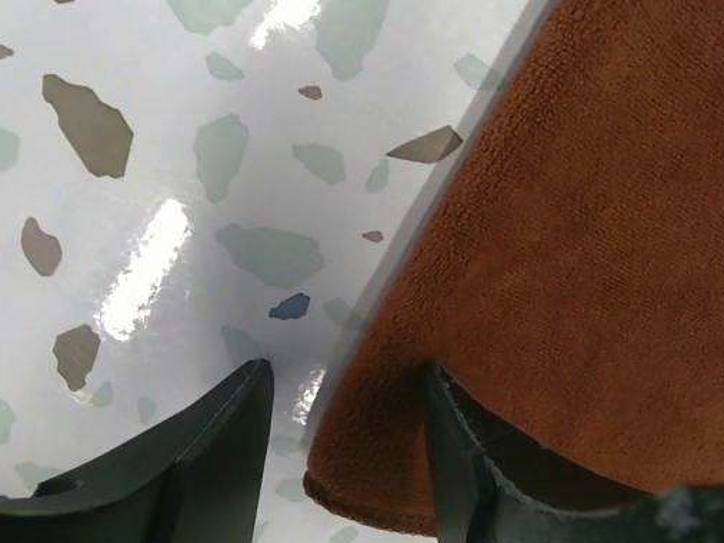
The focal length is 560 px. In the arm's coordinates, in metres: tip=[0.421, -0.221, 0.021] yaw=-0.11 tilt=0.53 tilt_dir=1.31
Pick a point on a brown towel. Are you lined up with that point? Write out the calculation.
Brown towel: at (613, 275)
Spot straight below the gripper: (345, 368)
Error right in the image ≈ 0.072 m
Error up in the image ≈ 0.025 m
Image right, in the arm's axes = (cos(yaw), sin(yaw)) = (cos(-0.11), sin(-0.11)) = (0.994, -0.110)
Image up, in the arm's axes = (-sin(yaw), cos(yaw)) = (0.110, 0.994)
Move = error right * image right + error up * image up = 0.072 * (0.994, -0.110) + 0.025 * (0.110, 0.994) = (0.074, 0.017) m
Goal = tip + move = (0.421, -0.221) + (0.074, 0.017) = (0.495, -0.204) m
Length of the move = sqrt(0.074^2 + 0.017^2) = 0.076 m
Lined up (within 0.02 m)? 0.076 >= 0.02, so no
